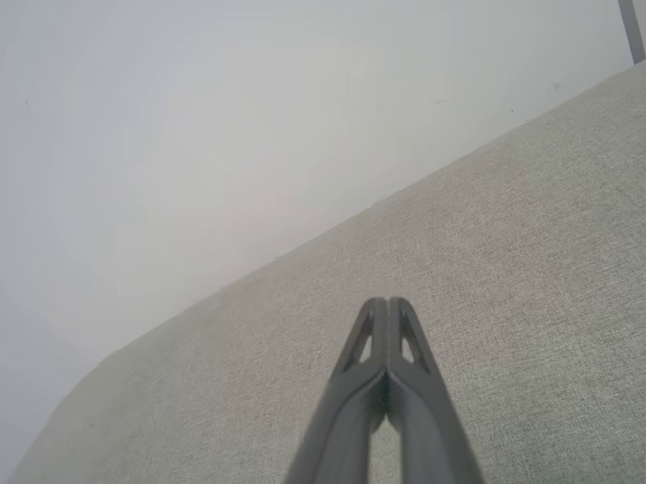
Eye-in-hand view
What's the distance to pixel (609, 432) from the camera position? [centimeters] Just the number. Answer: 14.5
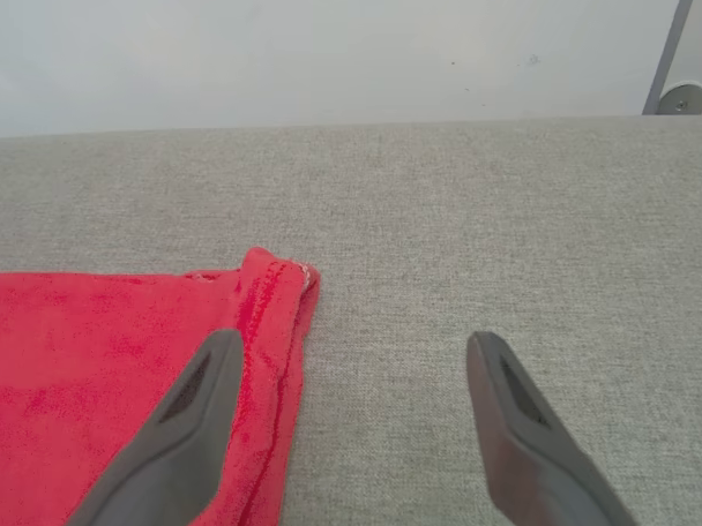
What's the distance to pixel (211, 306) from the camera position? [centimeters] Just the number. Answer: 21.7
